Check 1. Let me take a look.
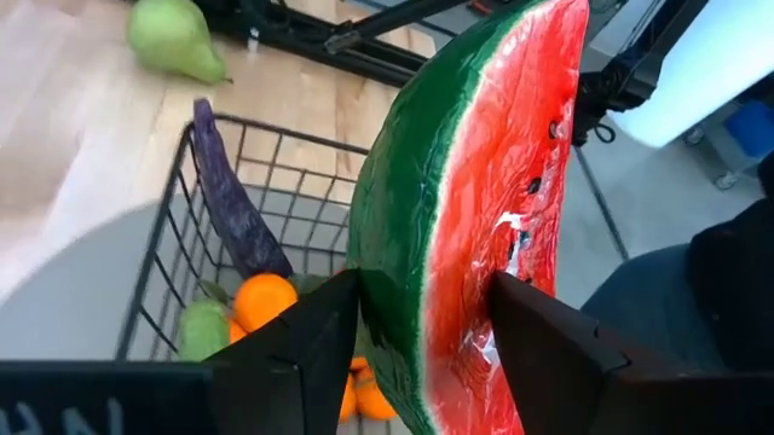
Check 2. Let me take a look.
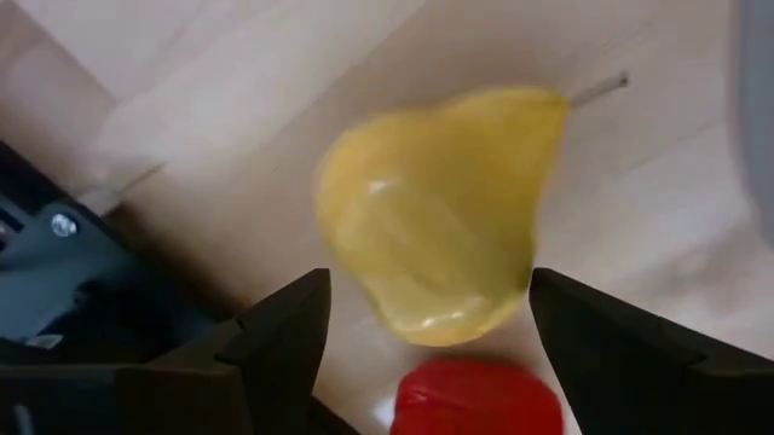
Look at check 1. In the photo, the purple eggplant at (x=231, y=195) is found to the left of the gripper.
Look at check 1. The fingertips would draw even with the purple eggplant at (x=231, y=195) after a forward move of 176 millimeters.
